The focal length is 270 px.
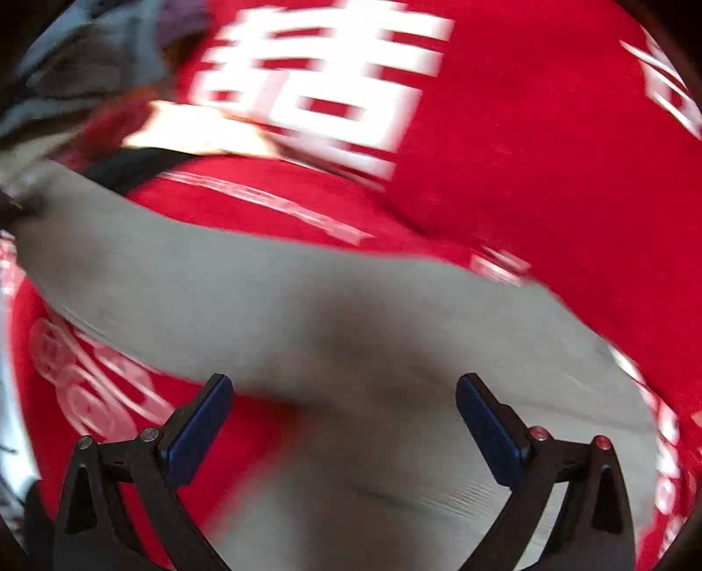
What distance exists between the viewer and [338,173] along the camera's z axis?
30.2 centimetres

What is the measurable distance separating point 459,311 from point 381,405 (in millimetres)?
97

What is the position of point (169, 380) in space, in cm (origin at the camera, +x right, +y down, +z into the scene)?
(-11.4, 5.3, 14.3)

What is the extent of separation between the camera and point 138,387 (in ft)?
0.443

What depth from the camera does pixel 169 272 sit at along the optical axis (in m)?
0.188

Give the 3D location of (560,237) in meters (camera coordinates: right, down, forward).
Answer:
(0.197, -0.057, 0.188)

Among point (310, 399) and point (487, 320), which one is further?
point (487, 320)

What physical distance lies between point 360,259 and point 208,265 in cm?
12.5

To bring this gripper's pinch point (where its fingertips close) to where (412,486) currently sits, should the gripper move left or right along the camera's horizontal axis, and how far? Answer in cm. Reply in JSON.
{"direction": "right", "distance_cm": 3.4}

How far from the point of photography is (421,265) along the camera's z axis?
0.226 metres

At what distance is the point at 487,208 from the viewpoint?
0.731 feet

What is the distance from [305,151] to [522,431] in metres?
0.341

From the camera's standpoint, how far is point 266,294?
189mm

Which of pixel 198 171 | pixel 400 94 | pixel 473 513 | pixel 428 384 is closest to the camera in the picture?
pixel 473 513

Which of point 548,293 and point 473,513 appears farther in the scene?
point 548,293

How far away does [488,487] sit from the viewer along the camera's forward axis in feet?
0.369

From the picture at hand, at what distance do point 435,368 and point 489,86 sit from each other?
0.258 meters

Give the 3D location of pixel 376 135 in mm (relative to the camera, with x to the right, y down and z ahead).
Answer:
(32, -169, 243)

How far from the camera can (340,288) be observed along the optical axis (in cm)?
20.2

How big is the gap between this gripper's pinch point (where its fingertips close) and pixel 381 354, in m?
0.049

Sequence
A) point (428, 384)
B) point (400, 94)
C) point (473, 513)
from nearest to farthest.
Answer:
point (473, 513)
point (428, 384)
point (400, 94)

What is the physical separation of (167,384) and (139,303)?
74 millimetres

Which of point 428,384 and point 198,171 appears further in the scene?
point 198,171

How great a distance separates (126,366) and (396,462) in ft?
0.616

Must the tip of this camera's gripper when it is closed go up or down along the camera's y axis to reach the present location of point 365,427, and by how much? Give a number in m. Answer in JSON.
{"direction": "down", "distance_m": 0.037}

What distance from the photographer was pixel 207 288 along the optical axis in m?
0.185

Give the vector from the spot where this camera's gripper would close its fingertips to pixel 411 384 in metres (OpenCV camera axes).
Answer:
(0.040, 0.017, 0.032)
